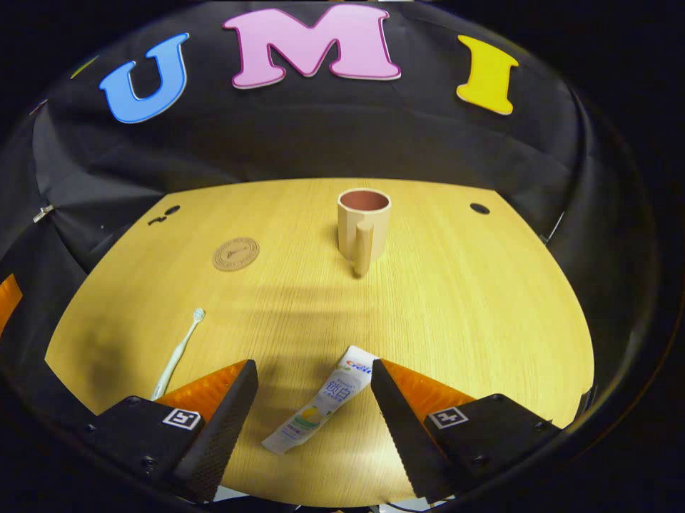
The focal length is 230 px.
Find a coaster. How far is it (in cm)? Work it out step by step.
Pixel: (235, 253)
Edge pixels: (212, 263), (259, 245)
Apparent size = sqrt((259 - 212)^2 + (263 - 245)^2) = 50 px
Real size: about 9.6 cm
Depth = focal length * real size / apparent size = 230 * 9.6 / 50 = 44.2 cm
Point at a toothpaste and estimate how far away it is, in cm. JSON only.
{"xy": [322, 407], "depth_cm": 19.6}
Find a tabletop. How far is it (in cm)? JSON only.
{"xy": [462, 306], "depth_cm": 28.2}
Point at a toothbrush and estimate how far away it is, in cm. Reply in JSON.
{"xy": [177, 352], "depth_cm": 25.0}
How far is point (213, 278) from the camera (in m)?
0.369
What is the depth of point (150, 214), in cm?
61.8
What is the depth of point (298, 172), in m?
0.600
